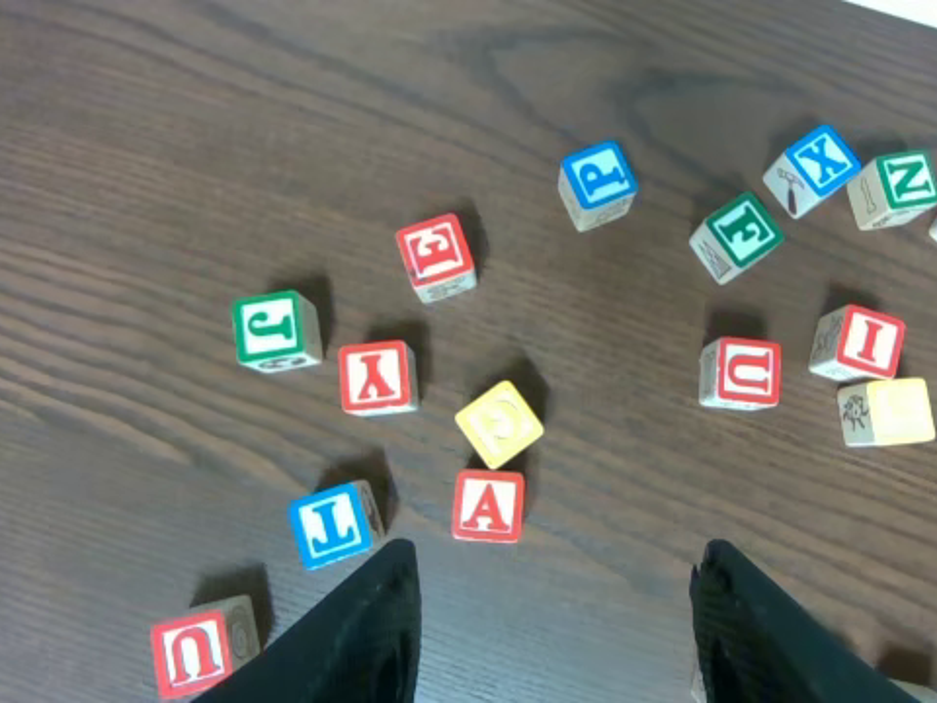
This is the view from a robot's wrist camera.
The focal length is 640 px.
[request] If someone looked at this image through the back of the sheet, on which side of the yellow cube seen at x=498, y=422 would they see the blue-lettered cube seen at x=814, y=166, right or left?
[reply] left
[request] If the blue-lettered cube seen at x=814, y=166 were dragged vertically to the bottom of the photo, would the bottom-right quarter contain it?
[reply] yes
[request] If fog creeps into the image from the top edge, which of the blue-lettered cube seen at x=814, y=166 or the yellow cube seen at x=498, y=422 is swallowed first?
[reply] the blue-lettered cube
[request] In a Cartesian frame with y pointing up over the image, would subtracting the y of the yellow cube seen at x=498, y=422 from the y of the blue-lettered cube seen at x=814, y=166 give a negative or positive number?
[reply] positive
